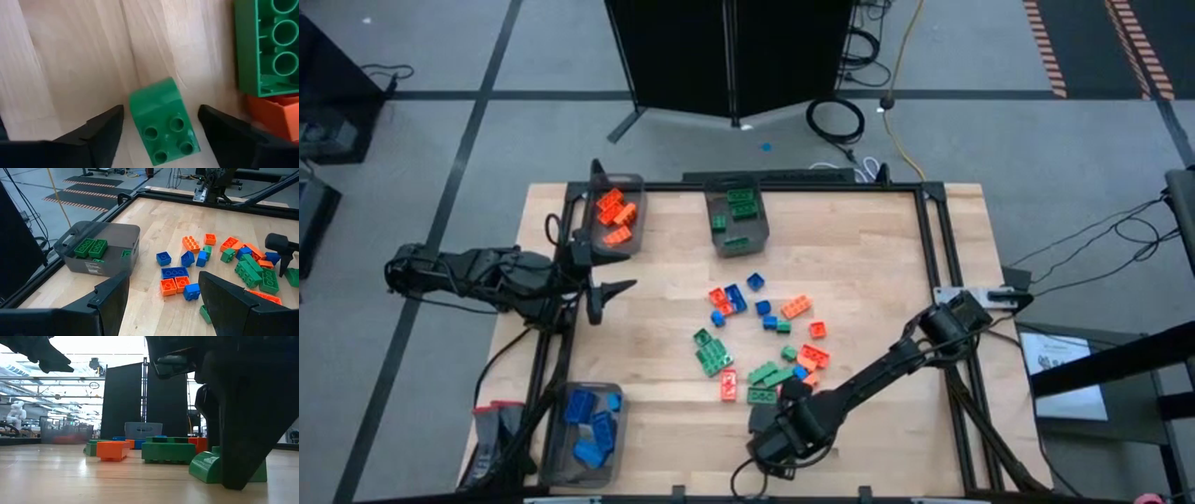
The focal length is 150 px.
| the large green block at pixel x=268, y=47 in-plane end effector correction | 0.056m right, 0.046m up |
